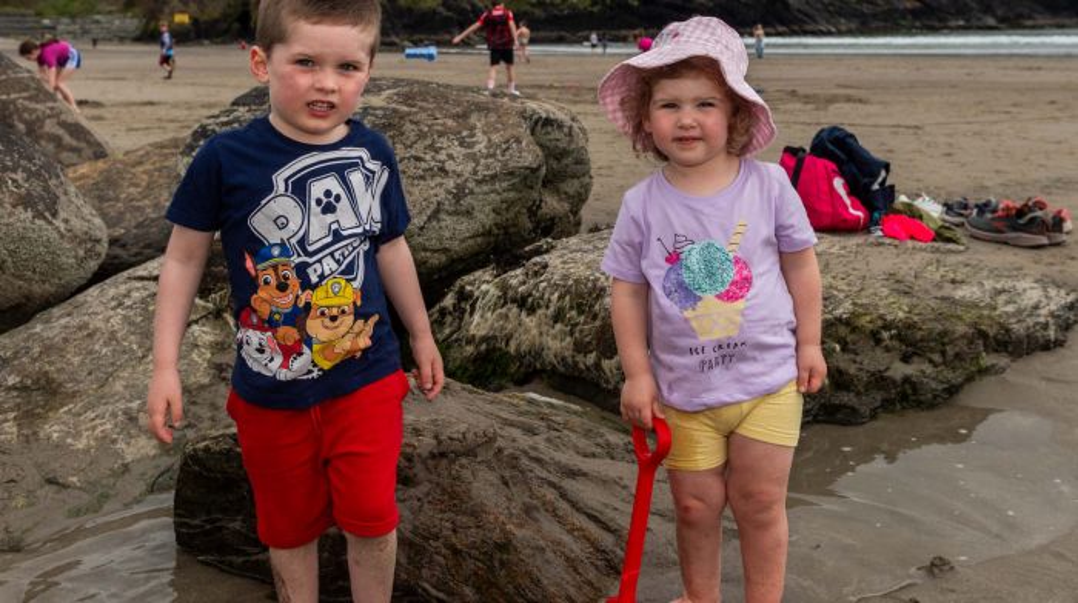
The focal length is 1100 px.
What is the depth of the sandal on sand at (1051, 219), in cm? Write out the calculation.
Edge pixels: (1029, 197), (1065, 242)
Actual size ~ 31.8 cm
Size in the image = sqrt((1065 - 1029)**2 + (242 - 197)**2) = 58 px
Depth = focal length * actual size / size in the image = 1100 * 31.8 / 58 = 603.1 cm
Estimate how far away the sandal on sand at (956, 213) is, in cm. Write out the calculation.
Edge pixels: (942, 210), (974, 210)
Actual size ~ 18.8 cm
Size in the image = 974 - 942 = 32 px
Depth = focal length * actual size / size in the image = 1100 * 18.8 / 32 = 646.2 cm
